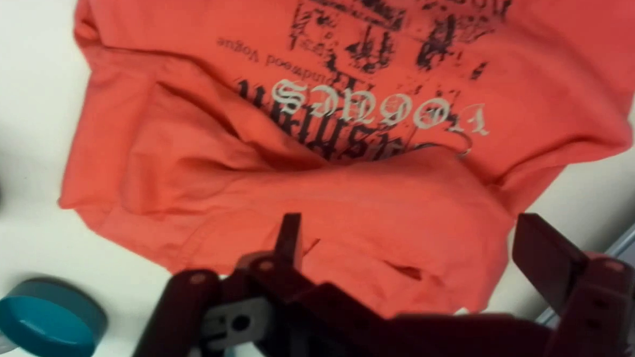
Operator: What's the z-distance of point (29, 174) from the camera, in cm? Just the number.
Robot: 36.0
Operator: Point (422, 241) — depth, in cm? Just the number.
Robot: 32.8
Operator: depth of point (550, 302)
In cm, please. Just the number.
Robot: 13.1
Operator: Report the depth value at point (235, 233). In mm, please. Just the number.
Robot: 373
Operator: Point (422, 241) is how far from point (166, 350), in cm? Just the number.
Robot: 27.2
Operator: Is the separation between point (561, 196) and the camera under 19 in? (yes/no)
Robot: Yes
